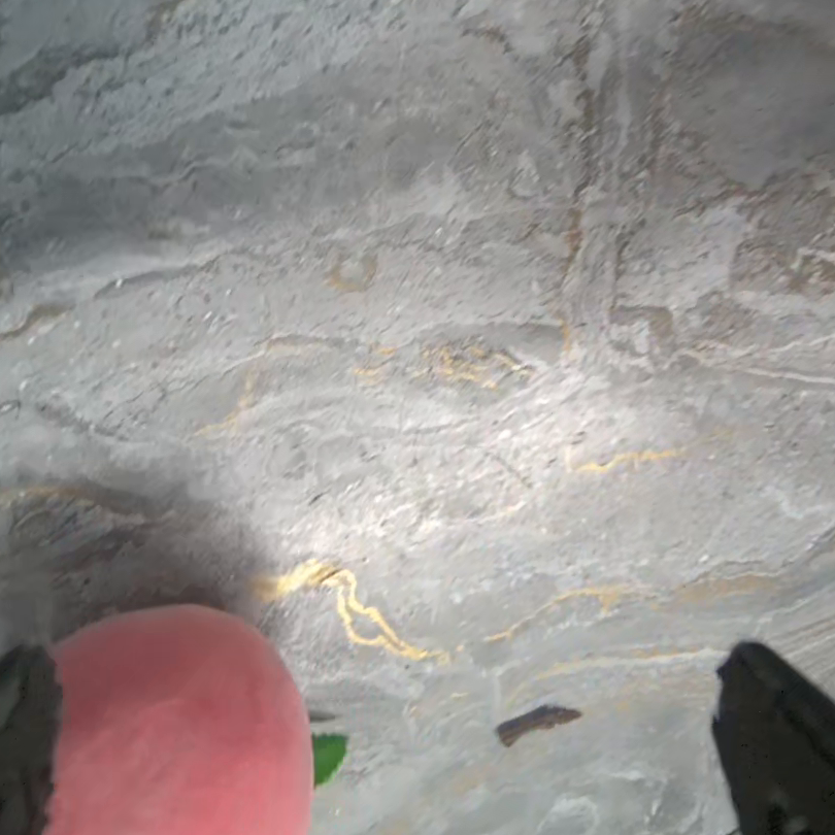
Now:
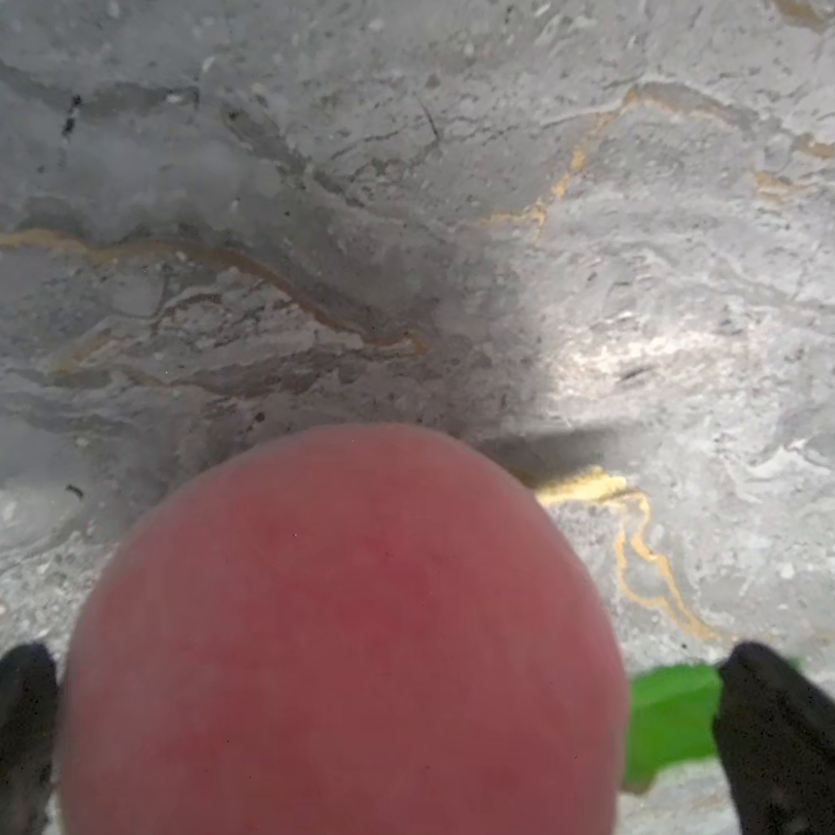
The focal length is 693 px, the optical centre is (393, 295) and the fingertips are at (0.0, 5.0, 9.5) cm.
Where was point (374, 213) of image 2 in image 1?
[136, 442]
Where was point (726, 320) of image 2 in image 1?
[363, 452]
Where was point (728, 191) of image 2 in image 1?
[341, 381]
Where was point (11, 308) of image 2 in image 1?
out of view
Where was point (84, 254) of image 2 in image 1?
out of view
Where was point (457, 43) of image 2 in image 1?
[164, 343]
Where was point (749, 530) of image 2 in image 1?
[423, 577]
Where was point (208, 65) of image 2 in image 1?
[23, 386]
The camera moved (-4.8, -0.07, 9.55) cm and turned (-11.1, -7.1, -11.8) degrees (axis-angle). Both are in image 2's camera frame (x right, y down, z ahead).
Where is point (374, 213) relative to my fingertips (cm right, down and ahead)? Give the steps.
Same point in image 1: (136, 442)
Lens distortion: small
With the camera's turn undone = (136, 442) rotated by (11.1, 7.1, 11.8) degrees = (223, 260)
Disparity in x = 223 − 374 = -151 px
Pixels from centre = 223 − 393 = -170 px
Depth = (focal length × move right − pixels from centre × move ahead) / disparity = (693 × (-4.8) − (-170) × 9.55) / (-151) = (-3326.4 − (-1623.5)) / (-151) = -1702.9 / (-151) = 11.3 cm
Right of the camera = (x − centre x) × depth / focal length = (374 − 393) × 11.3 / 693 = -0.3 cm
Down from the camera = (y − centre y) × depth / focal length = (213 − 295) × 11.3 / 693 = -1.3 cm
From the fingertips = (right, down, depth) − fingertips = (-0.3, -1.3, 11.3) − (0.0, 5.0, 9.5) = (-0.3, -6.3, 1.8) cm
Is that point where the fingertips would close? no
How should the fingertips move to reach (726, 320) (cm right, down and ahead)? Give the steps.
Same point in image 1: (363, 452)
Lens distortion: small
With the camera's turn undone = (363, 452) rotated by (11.1, 7.1, 11.8) degrees = (431, 315)
Disparity in x = 431 − 726 = -295 px
Pixels from centre = 431 − 393 = 38 px
Depth = (focal length × move right − pixels from centre × move ahead) / disparity = (693 × (-4.8) − 38 × 9.55) / (-295) = (-3326.4 − 362.9) / (-295) = -3689.3 / (-295) = 12.5 cm
Right of the camera = (x − centre x) × depth / focal length = (726 − 393) × 12.5 / 693 = 6.0 cm
Down from the camera = (y − centre y) × depth / focal length = (320 − 295) × 12.5 / 693 = 0.5 cm
From the fingertips = (right, down, depth) − fingertips = (6.0, 0.5, 12.5) − (0.0, 5.0, 9.5) = (6.0, -4.5, 3.0) cm
Is that point where the fingertips would close? no
